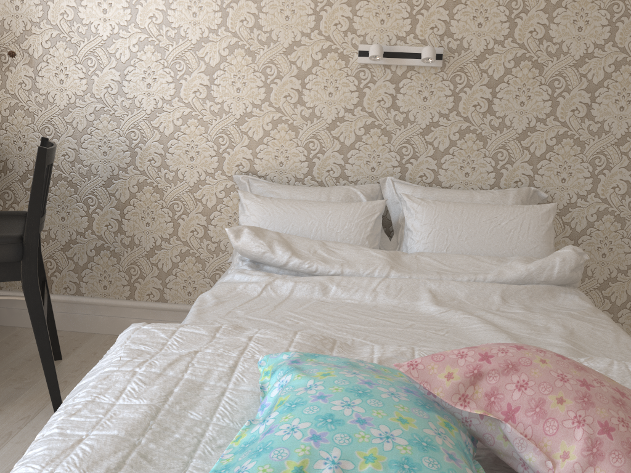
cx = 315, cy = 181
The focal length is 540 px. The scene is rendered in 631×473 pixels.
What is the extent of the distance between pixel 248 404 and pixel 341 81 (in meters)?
1.48

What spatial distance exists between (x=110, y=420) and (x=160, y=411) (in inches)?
2.9

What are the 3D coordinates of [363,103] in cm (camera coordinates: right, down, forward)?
(19, -31, 216)

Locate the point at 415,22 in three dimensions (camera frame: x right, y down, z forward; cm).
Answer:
(39, -62, 210)

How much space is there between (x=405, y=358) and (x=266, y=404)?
36 cm

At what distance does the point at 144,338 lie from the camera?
1076 mm

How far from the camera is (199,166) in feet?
7.35

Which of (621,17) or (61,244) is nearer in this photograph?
(621,17)

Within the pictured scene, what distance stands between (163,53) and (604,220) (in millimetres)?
1873

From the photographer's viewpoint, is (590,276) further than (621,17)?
Yes

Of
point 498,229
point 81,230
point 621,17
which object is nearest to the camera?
point 498,229

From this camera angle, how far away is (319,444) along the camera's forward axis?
0.63m

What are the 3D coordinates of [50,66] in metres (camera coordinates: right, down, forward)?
(-1.09, -0.47, 2.24)

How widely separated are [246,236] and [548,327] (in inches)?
35.2

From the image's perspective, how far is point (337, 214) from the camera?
1906 millimetres

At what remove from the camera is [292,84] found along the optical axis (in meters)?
2.17

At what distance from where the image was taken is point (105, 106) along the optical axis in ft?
7.36

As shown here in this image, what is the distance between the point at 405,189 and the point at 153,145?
1.04m

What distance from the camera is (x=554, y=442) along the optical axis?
668mm

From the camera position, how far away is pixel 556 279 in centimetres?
162

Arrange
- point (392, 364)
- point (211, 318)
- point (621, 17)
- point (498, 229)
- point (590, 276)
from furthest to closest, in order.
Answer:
point (590, 276) > point (621, 17) > point (498, 229) > point (211, 318) > point (392, 364)

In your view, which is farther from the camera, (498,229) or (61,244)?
(61,244)

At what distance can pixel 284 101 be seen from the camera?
7.15 ft
